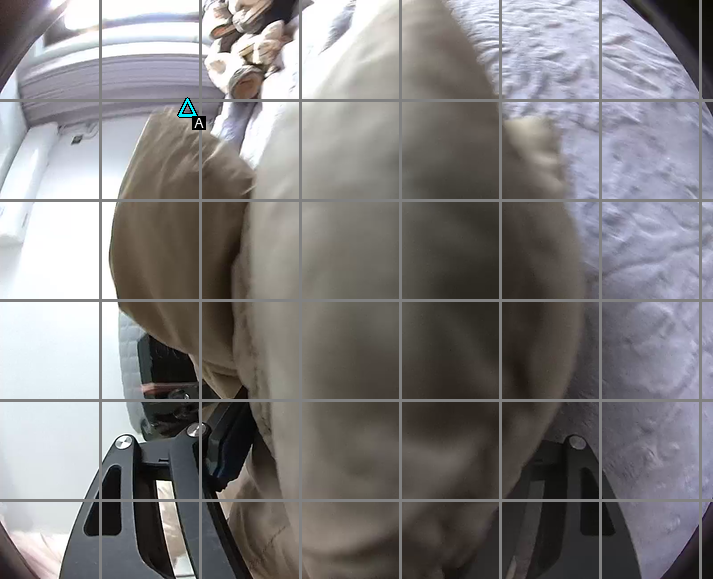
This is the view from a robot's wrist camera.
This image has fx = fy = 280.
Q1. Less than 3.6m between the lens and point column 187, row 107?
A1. yes

